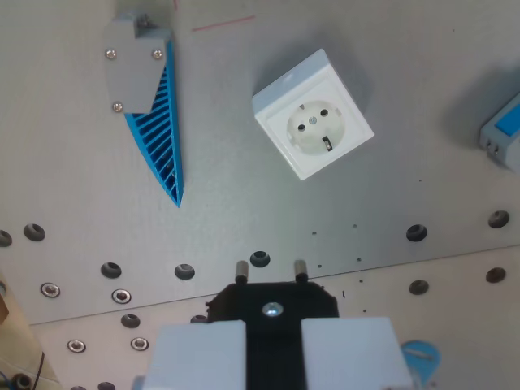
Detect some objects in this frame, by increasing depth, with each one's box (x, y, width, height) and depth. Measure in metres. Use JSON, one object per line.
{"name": "white power socket", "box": [253, 50, 121, 130], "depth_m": 0.344}
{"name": "blue round plastic object", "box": [401, 340, 40, 46], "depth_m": 0.507}

